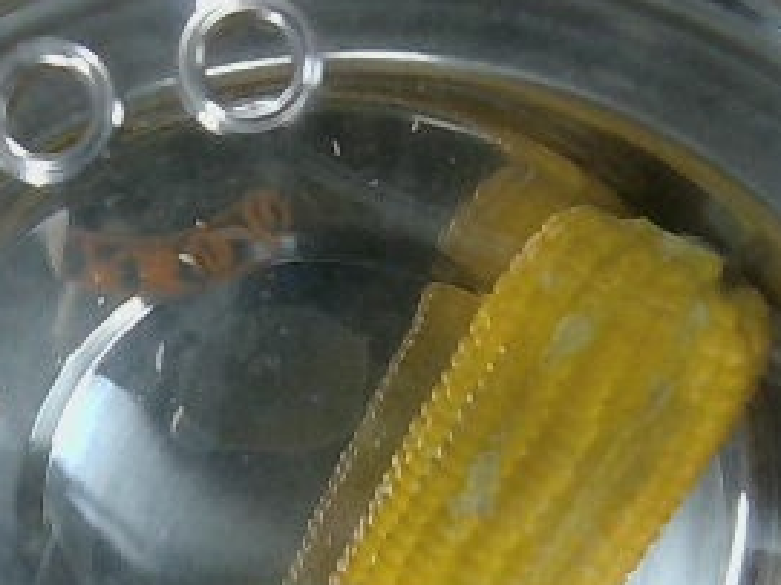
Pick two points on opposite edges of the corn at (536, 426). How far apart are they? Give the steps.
True size ≈ 4.9 cm
Endpoints: (444, 372), (675, 508)
Size in pixels = √((675 − 444)² + (508 − 372)²) = 268 px
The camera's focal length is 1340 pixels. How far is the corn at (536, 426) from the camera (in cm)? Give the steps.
Distance from the camera = focal length × true size / size in pixels = 1340 × 4.9 / 268 = 24.5 cm
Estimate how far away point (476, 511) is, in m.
0.251
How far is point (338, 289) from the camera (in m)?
0.295
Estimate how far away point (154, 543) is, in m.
0.304
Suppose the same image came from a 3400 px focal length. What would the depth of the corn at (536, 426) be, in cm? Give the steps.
Distance from the camera = focal length × true size / size in pixels = 3400 × 4.9 / 268 = 62.2 cm
